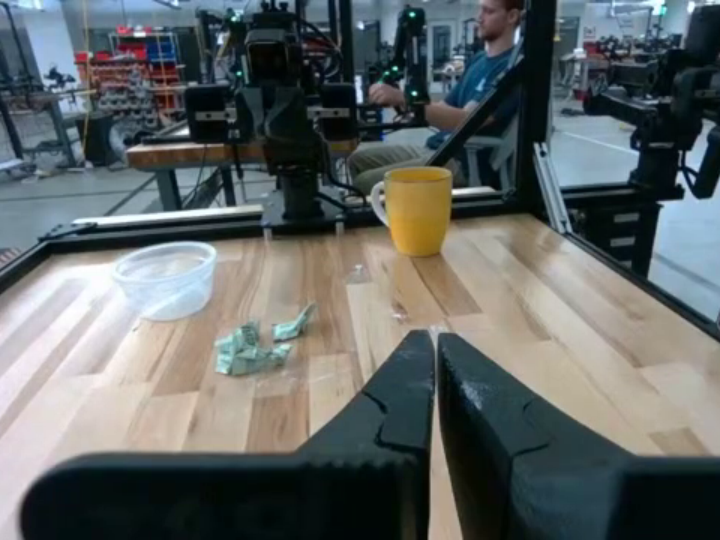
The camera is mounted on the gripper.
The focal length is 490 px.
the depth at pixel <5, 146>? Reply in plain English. Approximately 4.84 meters.
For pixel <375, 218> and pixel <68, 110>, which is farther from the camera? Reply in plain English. Pixel <68, 110> is further.
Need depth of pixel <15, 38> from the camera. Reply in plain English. Roughly 4.21 meters from the viewpoint.
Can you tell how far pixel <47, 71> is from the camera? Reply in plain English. About 4.37 meters.
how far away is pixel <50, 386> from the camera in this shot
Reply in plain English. The depth is 0.42 meters.
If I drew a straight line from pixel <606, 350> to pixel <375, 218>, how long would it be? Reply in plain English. It's about 0.43 meters.
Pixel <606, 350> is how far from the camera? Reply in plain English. About 0.41 meters from the camera.
